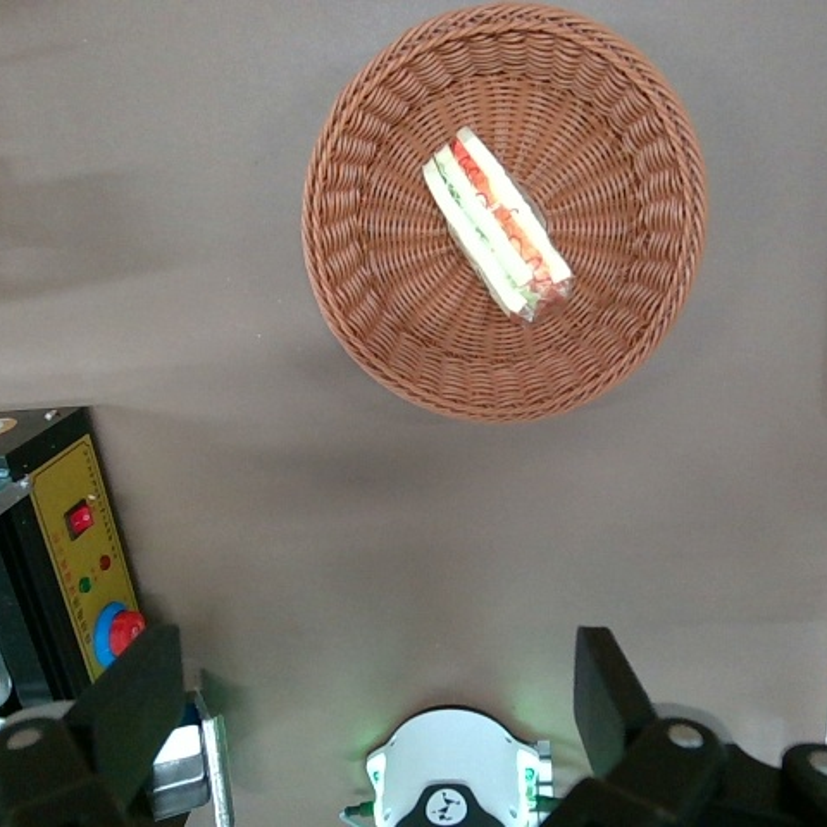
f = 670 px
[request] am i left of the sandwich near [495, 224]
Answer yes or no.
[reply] yes
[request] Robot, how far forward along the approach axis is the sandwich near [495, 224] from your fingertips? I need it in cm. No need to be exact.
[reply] 31 cm ahead.
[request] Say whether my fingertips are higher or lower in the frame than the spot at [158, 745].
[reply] In the frame, the fingertips appear higher than the spot at [158, 745].
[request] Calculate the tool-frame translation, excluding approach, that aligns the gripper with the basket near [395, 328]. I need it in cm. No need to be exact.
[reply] The gripper should go 2 cm to the left and 6 cm up.
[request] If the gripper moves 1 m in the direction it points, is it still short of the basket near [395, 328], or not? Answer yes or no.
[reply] no
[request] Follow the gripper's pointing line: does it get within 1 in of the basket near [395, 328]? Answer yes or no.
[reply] no
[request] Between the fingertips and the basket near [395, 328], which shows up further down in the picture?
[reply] In the picture, the fingertips appear further down.
